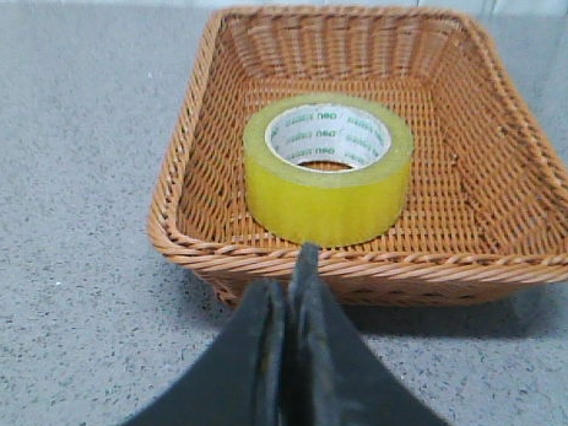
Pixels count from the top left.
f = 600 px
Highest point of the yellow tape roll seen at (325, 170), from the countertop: 66 millimetres
